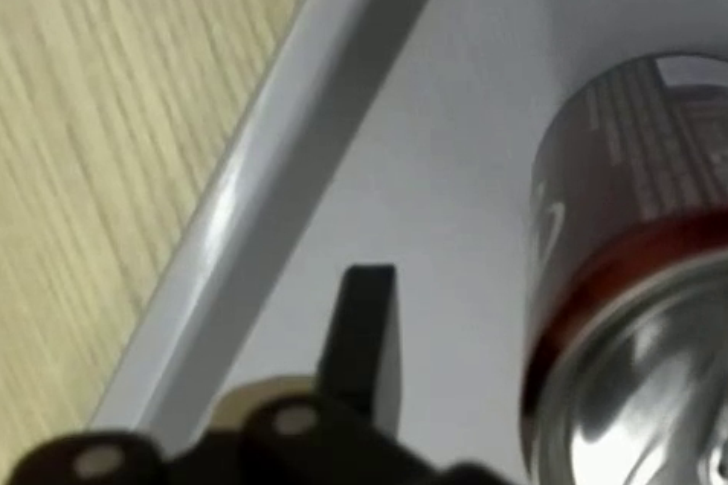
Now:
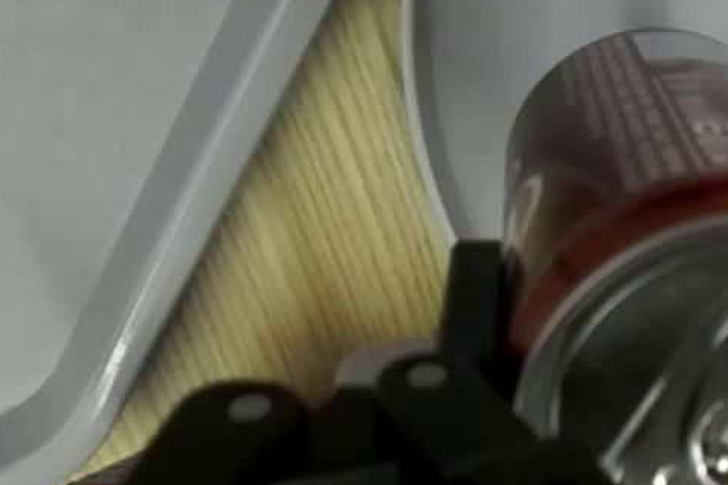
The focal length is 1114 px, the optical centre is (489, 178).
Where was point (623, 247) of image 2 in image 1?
moved
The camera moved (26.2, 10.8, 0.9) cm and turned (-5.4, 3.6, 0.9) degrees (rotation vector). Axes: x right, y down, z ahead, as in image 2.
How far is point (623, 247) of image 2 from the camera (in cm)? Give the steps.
Match in image 1: it moved, so can't triangulate
Depth: about 13.3 cm
